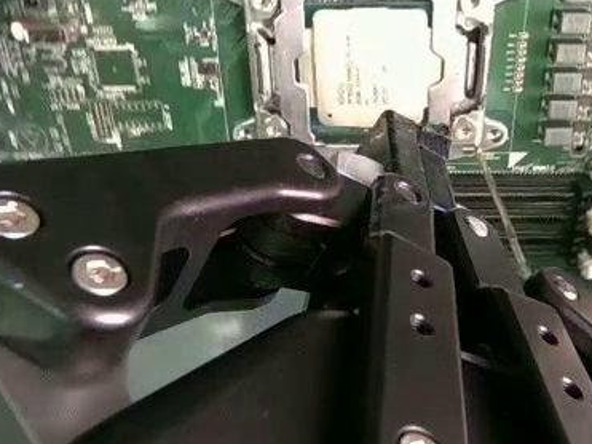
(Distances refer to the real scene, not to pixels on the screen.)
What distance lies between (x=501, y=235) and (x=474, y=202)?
0.02 m

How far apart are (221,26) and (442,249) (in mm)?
135

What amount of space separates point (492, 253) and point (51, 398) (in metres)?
0.08

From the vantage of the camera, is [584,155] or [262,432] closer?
[262,432]

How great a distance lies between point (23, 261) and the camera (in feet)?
0.23

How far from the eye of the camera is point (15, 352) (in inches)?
2.82

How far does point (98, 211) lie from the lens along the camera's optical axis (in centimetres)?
8.1

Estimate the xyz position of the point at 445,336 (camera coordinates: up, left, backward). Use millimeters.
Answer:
(-15, -20, -84)

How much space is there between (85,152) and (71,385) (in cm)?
19.9

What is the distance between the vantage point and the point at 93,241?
0.08 metres

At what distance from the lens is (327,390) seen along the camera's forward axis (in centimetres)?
7.7

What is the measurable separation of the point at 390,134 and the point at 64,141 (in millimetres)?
153

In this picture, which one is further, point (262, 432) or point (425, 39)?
point (425, 39)

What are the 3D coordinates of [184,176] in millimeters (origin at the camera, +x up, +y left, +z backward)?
(7, 16, -94)

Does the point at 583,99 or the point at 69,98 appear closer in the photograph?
the point at 583,99

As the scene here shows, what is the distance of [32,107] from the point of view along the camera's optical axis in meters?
0.25

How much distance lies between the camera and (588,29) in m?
0.20

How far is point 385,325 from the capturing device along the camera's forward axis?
80 mm

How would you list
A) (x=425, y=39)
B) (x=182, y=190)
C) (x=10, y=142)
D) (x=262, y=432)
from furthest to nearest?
(x=10, y=142)
(x=425, y=39)
(x=182, y=190)
(x=262, y=432)

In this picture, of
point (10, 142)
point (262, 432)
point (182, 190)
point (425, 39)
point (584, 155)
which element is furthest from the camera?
point (10, 142)

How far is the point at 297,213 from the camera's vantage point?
0.11 m

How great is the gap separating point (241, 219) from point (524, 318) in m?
0.05

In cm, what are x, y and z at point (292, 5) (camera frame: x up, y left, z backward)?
(7.1, 0.1, -20.6)
